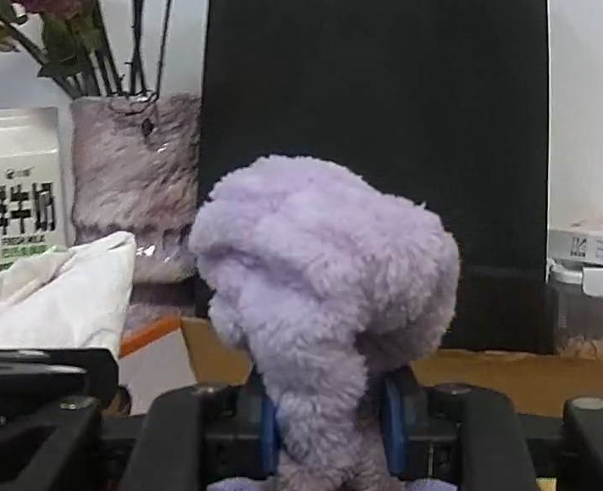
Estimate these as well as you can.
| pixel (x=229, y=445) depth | 94 mm. |
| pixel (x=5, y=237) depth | 464 mm. |
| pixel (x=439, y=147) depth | 393 mm. |
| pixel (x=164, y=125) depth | 462 mm. |
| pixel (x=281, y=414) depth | 106 mm. |
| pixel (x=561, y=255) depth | 400 mm. |
